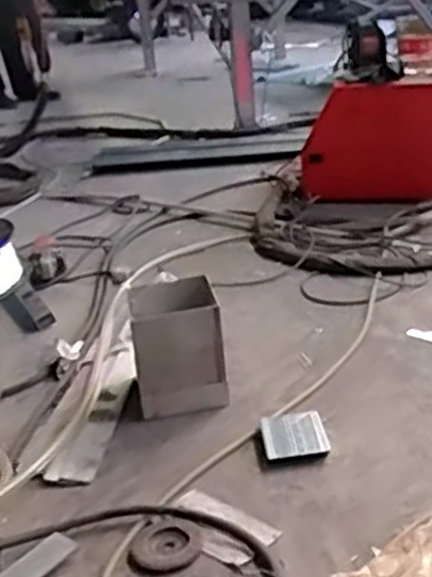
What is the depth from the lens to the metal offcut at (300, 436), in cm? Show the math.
Edge pixels: (261, 441), (326, 432)
True span across the view ≈ 10.6 cm
Apparent span = √((326 - 261)² + (441 - 432)²) = 66 px
Focal length ≈ 770 px
Distance = focal length × true span / apparent span = 770 × 10.6 / 66 = 123.7 cm
